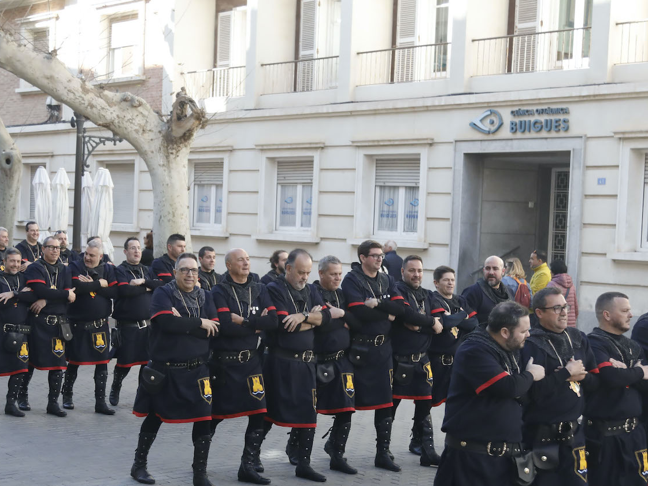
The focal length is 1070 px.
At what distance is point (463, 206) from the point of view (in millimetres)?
20136

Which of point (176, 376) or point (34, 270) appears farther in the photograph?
point (34, 270)

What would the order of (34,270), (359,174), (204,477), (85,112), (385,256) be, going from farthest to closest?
(359,174)
(85,112)
(385,256)
(34,270)
(204,477)

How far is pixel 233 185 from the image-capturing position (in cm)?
2462

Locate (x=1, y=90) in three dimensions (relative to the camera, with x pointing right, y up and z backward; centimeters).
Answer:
(-954, 451, -3167)

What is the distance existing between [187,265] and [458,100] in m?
11.7

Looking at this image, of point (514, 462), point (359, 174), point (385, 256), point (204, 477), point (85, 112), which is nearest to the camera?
point (514, 462)

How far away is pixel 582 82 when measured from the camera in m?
18.3

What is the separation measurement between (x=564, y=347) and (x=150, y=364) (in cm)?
360

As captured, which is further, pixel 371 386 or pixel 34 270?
pixel 34 270

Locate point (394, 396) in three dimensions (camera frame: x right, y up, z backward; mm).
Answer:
(675, -1472, -10245)

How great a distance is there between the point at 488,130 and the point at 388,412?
33.8 ft

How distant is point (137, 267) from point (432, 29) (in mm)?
11246

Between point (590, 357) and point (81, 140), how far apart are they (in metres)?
16.2

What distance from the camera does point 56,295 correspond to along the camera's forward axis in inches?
465

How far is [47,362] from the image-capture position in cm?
1176

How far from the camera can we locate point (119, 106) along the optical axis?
1816cm

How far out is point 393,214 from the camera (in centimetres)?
2162

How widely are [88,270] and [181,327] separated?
13.0 feet

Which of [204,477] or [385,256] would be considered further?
[385,256]

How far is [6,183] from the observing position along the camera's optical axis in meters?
21.7

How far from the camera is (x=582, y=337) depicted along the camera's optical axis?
23.0ft

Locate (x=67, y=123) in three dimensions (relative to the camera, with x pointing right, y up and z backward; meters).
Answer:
(-6.85, 3.17, -28.59)
